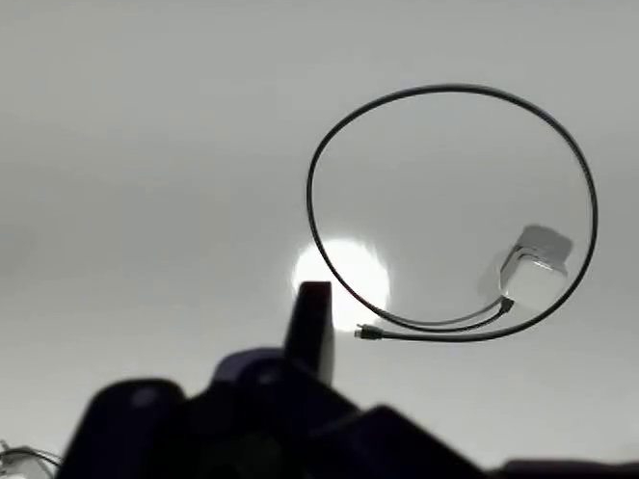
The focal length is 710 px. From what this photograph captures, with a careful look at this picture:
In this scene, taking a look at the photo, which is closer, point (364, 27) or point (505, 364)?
point (364, 27)

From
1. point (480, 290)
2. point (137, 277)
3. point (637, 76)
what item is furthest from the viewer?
point (137, 277)

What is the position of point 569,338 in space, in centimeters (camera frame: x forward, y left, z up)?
(65.0, -23.6, -9.5)

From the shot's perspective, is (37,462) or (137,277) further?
(37,462)

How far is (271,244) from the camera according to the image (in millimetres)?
648

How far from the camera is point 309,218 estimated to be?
0.629m

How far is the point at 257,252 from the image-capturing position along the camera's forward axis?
2.148 ft

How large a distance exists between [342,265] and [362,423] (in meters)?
0.553

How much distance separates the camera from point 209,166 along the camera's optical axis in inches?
24.31

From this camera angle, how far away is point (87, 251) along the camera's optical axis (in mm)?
681

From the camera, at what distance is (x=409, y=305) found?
659 mm

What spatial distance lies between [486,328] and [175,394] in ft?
1.896

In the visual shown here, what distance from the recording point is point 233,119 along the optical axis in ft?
1.943

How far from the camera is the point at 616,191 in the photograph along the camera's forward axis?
1.865 ft

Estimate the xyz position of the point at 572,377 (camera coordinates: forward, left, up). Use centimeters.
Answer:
(67.2, -24.8, -13.6)

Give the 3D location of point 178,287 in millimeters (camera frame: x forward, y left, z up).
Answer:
(688, 131, -45)

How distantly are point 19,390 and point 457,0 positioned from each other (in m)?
0.597

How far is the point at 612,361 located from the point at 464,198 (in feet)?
0.752

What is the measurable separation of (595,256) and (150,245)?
40.1 centimetres

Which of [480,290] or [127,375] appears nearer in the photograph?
[480,290]

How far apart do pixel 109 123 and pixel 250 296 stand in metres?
0.198

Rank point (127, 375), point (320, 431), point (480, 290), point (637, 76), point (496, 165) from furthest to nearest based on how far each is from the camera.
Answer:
point (127, 375) → point (480, 290) → point (496, 165) → point (637, 76) → point (320, 431)

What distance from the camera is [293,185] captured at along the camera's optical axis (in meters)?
0.615
